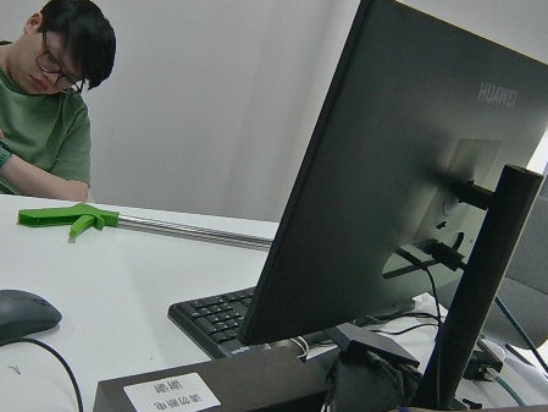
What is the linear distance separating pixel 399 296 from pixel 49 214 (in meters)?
0.58

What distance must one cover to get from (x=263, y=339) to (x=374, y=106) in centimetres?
23.2

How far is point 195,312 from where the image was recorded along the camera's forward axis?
765 mm

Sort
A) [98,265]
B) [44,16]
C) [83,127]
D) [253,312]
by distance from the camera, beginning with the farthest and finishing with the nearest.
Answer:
1. [83,127]
2. [44,16]
3. [98,265]
4. [253,312]

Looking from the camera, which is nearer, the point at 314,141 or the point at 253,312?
the point at 314,141

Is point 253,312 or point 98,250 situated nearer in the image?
point 253,312

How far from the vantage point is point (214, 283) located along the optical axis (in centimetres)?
88.8

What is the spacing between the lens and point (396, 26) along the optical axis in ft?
1.42

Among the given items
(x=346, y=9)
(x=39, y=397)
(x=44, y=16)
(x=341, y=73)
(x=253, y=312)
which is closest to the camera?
(x=341, y=73)

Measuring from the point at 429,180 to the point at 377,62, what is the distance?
185 mm

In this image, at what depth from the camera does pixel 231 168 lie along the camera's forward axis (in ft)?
8.29

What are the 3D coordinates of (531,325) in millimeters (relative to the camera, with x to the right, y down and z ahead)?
(711, 331, 1562)

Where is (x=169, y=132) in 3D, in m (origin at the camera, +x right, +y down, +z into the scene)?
(-0.438, -0.305, 2.353)

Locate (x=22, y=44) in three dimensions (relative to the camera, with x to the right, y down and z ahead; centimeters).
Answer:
(-59.5, -38.1, 133.4)

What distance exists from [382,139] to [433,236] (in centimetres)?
21.6

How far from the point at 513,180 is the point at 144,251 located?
1.905 feet

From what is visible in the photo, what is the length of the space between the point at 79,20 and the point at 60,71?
0.420ft

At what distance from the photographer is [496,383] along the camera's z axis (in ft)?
2.74

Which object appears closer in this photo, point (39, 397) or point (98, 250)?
point (39, 397)

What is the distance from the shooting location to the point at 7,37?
1.98 meters

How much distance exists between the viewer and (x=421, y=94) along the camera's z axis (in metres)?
0.50

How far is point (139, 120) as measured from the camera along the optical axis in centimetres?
228.6

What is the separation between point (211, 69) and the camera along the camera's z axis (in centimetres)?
231.4
